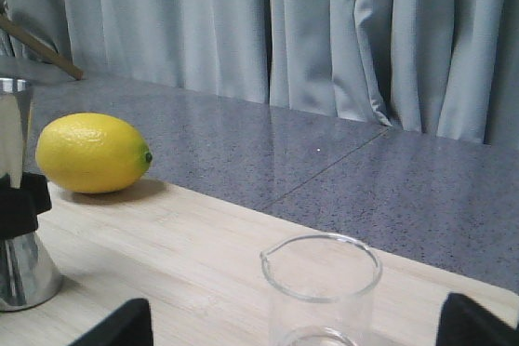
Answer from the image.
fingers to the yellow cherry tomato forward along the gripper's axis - Not found.
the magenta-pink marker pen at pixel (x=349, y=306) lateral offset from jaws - Magenta-pink marker pen not visible.
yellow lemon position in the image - (x=91, y=153)
